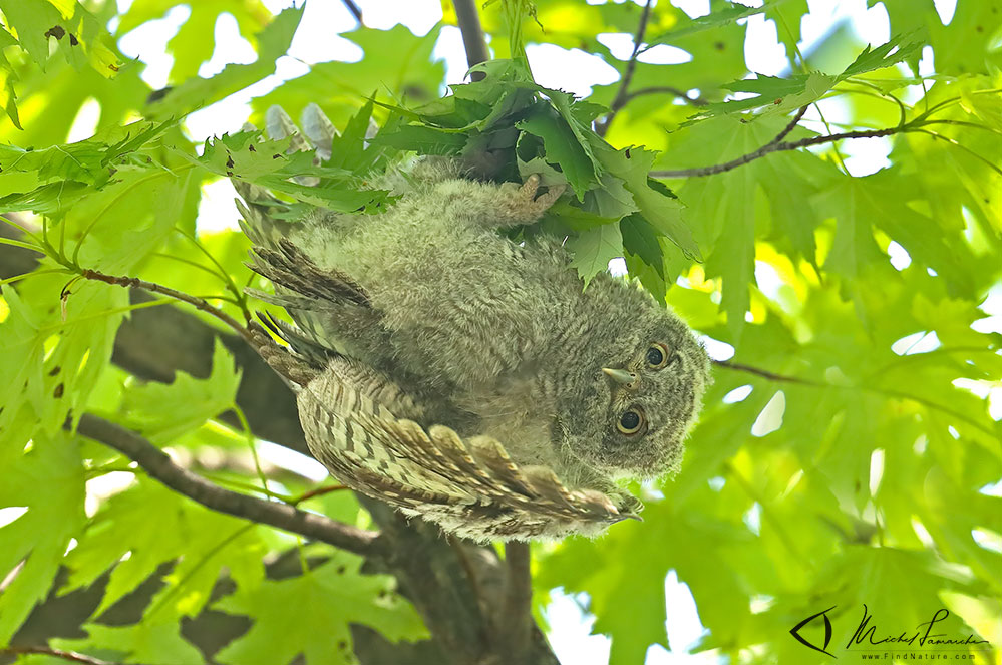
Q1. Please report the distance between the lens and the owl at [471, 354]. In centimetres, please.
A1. 39.1

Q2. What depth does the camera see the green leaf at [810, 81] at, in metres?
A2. 0.409

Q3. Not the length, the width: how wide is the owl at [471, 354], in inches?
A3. 4.6

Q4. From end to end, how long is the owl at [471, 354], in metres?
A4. 0.164

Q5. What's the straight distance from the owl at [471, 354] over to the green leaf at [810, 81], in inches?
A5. 5.8

